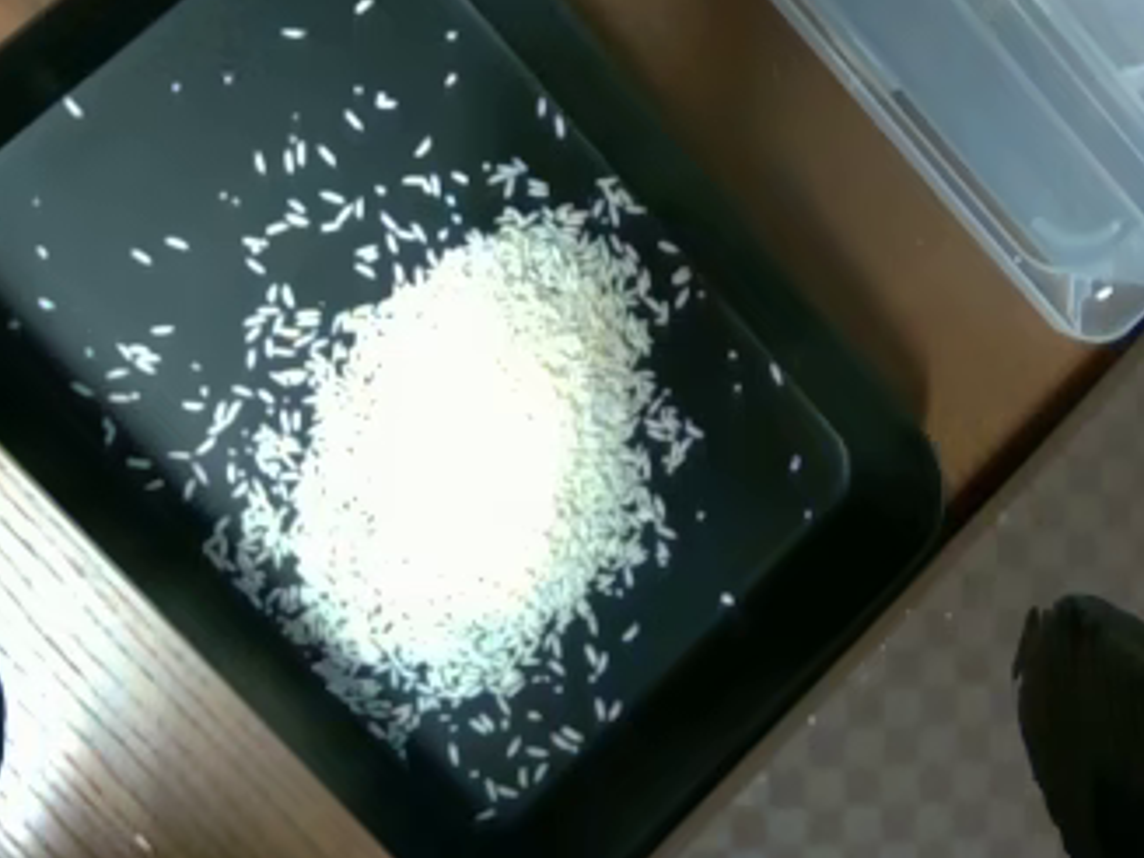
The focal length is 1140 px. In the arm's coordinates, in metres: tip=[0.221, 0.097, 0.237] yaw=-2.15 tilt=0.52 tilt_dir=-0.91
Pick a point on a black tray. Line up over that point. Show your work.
Black tray: at (78, 159)
Spot straight below the gripper: (348, 400)
Error right in the picture ≈ -0.078 m
Error up in the picture ≈ 0.070 m
Picture right, in the arm's axes = (cos(yaw), sin(yaw)) = (cos(-2.15), sin(-2.15)) = (-0.547, -0.837)
Picture up, in the arm's axes = (-sin(yaw), cos(yaw)) = (0.837, -0.547)
Move = error right × picture right + error up × picture up = -0.078 × (-0.547, -0.837) + 0.070 × (0.837, -0.547) = (0.101, 0.027) m
Target = tip + move = (0.221, 0.097) + (0.101, 0.027) = (0.322, 0.124) m
Distance to move = √(0.101² + 0.027²) = 0.105 m
Already lined up (within 0.02 m)? 0.105 ≥ 0.02, so no
